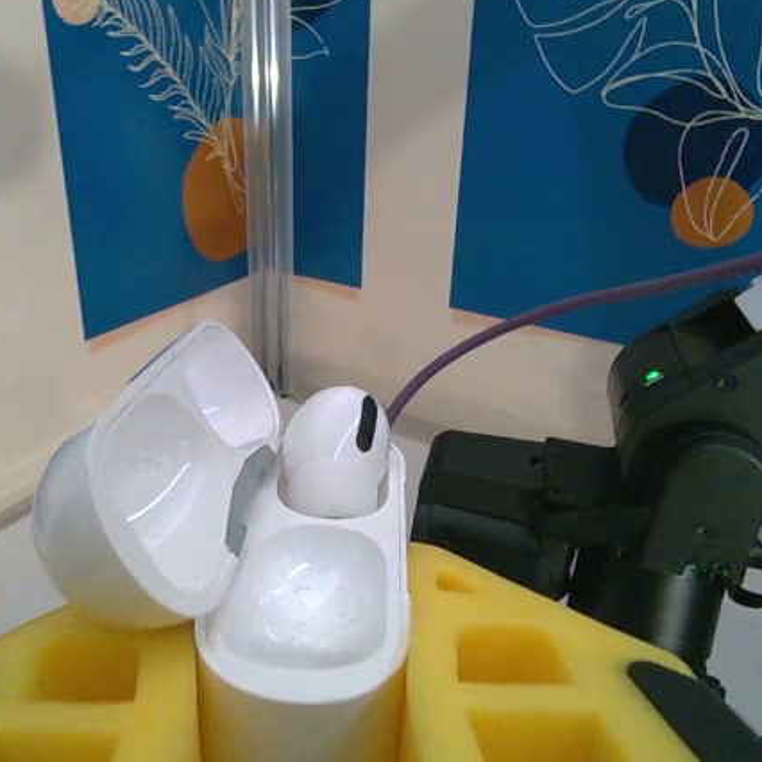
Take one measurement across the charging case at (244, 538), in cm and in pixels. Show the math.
True span ~ 4.0 cm
Endpoints: (120, 396), (398, 714)
Span in the image = sqrt((398 - 120)**2 + (714 - 396)**2) = 422 px
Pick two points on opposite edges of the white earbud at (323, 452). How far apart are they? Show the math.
True span ~ 1.4 cm
Endpoints: (281, 452), (389, 452)
Span in the image = 389 - 281 = 108 px
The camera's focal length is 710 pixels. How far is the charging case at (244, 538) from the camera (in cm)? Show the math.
Distance from the camera = focal length * true span / span in the image = 710 * 4.0 / 422 = 6.7 cm
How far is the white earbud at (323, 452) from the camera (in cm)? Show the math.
Distance from the camera = focal length * true span / span in the image = 710 * 1.4 / 108 = 9.2 cm
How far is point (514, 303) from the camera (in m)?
0.720
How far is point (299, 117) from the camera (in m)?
0.805
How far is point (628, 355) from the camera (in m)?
0.293
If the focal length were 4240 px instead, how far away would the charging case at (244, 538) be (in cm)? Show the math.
Distance from the camera = focal length * true span / span in the image = 4240 * 4.0 / 422 = 40.2 cm
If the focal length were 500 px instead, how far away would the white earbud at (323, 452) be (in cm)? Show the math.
Distance from the camera = focal length * true span / span in the image = 500 * 1.4 / 108 = 6.5 cm
